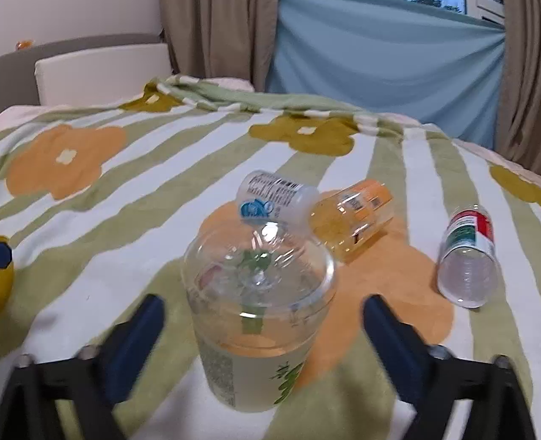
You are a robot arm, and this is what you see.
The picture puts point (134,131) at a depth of 52 centimetres.
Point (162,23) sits 98 centimetres from the camera.
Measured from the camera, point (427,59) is 79 centimetres away.
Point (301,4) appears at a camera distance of 87 centimetres.
